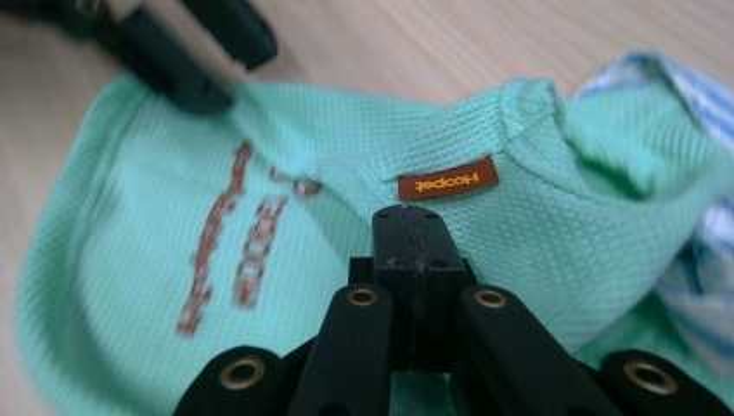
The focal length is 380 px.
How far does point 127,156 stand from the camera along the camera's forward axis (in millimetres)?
156

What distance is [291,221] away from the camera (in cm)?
14.5

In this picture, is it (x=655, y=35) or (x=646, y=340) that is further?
(x=655, y=35)

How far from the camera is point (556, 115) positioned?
0.131 m

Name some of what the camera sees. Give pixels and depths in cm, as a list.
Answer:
- green cloth [347,146]: 14.9 cm
- orange label [449,179]: 12.4 cm

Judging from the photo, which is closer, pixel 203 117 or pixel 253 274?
pixel 253 274

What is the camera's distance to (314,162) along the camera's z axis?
15.1 cm

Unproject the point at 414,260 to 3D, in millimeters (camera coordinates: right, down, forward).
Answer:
(10, 11, 77)

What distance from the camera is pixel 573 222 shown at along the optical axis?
0.330 feet

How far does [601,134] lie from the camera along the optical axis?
132 mm

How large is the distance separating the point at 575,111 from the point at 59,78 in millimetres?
225

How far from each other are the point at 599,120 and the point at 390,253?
0.107 m

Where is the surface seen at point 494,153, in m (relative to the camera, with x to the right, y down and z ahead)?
(0.044, -0.018, 0.128)

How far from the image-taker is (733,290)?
9.3 centimetres

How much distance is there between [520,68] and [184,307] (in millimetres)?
177

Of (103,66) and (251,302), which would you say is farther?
(103,66)

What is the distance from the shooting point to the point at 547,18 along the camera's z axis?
0.633 ft
